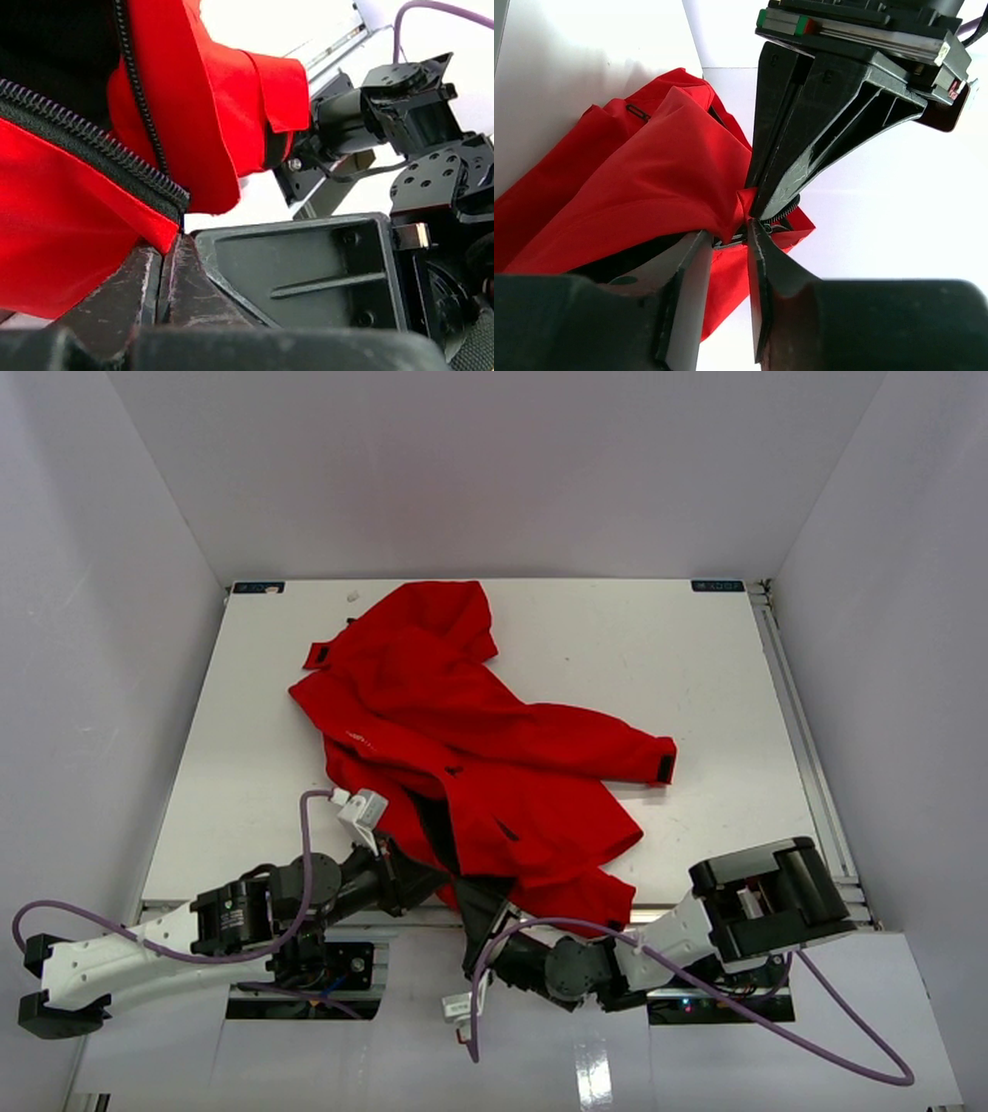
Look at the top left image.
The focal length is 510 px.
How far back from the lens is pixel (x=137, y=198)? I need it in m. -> 0.120 m or so.
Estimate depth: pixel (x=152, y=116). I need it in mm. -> 155 mm or so.
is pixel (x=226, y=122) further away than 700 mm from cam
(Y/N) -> N.
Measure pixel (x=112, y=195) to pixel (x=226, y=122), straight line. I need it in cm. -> They're about 25.7 cm apart.
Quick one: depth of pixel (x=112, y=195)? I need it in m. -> 0.119 m or so.
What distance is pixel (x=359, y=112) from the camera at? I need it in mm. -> The camera is 494 mm from pixel (x=359, y=112).
